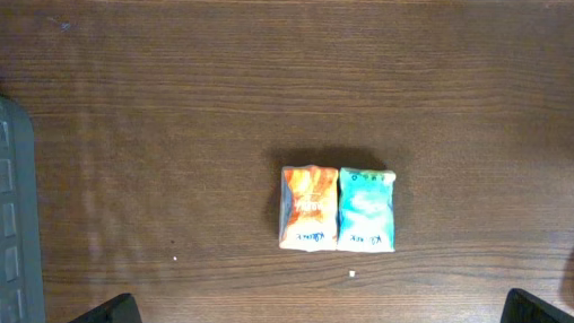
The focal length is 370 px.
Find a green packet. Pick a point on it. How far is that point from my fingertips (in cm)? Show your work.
Where the fingertips would meet: pixel (320, 312), depth ≈ 9.5 cm
Green packet: pixel (366, 185), depth ≈ 32.5 cm
Ahead = object depth − fingertip depth = 32.5 − 9.5 = 23.0 cm
Right of the fingertips ≈ 3.8 cm
Down from the fingertips ≈ -3.1 cm
Distance = √(ahead² + right² + down²) = √(23.0² + 3.8² + (-3.1)²) = 23.5 cm
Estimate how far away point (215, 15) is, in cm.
34.4
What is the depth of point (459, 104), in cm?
35.8
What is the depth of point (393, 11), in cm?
35.1
